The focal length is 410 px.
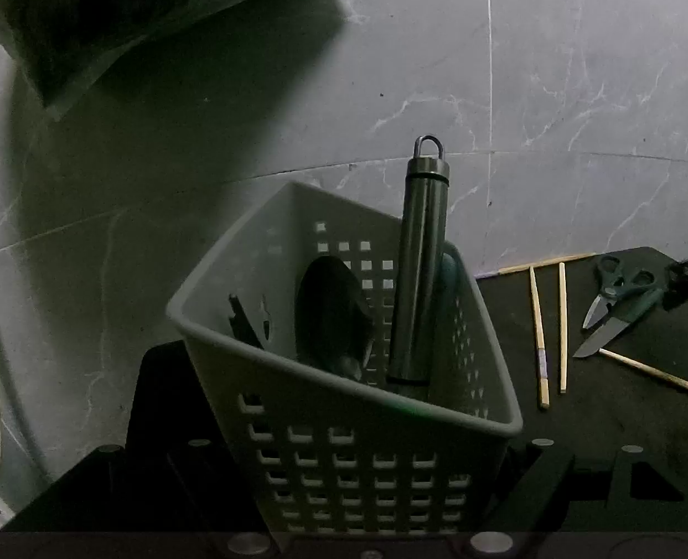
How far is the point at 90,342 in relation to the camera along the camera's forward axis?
1.099 feet

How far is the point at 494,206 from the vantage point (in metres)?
0.40

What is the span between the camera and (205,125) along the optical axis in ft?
0.97

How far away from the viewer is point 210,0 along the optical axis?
7.29 inches

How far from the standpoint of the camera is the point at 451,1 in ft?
0.98

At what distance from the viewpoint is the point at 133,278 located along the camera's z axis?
327mm

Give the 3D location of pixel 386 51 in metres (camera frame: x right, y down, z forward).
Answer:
(0.032, -0.194, 0.308)

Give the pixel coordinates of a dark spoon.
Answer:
[331,309]

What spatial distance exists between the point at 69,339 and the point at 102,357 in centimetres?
3.8

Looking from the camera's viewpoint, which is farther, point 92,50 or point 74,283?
point 74,283

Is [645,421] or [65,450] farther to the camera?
[65,450]

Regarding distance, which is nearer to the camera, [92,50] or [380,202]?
[92,50]

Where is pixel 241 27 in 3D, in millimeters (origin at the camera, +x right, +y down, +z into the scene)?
(-82, -197, 270)

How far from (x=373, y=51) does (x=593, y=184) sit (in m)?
0.31

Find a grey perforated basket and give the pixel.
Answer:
(311, 381)

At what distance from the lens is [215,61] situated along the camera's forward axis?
10.89 inches

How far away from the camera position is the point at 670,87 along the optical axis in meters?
0.38

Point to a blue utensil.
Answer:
(453, 275)

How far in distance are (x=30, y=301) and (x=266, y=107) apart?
273 millimetres

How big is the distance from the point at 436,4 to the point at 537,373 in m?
0.33
